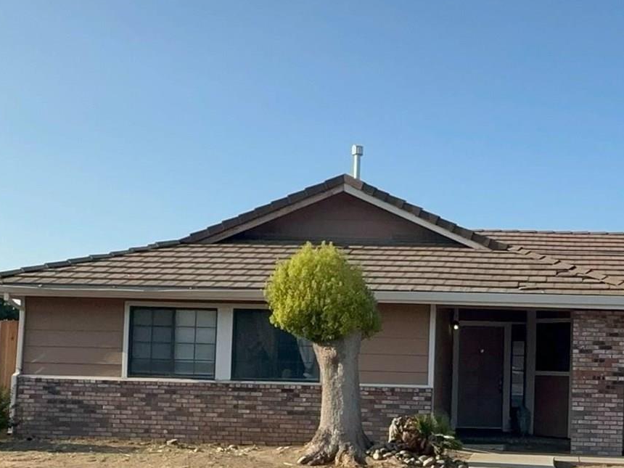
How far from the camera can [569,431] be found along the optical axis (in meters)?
15.2

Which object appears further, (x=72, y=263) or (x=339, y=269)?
(x=72, y=263)

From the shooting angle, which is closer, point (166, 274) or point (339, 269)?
point (339, 269)

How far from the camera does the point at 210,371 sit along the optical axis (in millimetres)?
16441

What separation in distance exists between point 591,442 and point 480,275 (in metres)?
2.90

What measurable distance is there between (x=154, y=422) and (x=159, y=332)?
1314mm

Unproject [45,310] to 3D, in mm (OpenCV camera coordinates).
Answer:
(-3772, 1153, 17082)

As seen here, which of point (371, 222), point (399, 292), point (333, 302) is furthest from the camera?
point (371, 222)

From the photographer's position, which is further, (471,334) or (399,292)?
(471,334)

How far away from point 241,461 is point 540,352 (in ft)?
19.2

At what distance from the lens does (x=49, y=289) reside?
54.3 feet

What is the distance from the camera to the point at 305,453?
1344 cm

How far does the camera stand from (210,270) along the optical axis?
54.6ft

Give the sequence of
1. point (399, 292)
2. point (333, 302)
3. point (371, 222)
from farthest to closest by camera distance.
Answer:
point (371, 222) > point (399, 292) > point (333, 302)

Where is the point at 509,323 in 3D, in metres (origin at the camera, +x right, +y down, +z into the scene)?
(3.29, 1.49, 17.95)

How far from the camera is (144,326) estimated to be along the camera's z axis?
55.1 ft

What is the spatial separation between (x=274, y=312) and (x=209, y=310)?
3.53 metres

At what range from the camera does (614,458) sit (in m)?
14.5

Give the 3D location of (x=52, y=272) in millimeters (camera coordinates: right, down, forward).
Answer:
(-3624, 584, 16895)

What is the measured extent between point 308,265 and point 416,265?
361 cm

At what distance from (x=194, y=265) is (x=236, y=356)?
1541 millimetres

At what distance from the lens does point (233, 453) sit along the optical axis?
14.8 m

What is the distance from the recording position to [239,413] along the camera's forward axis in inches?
635
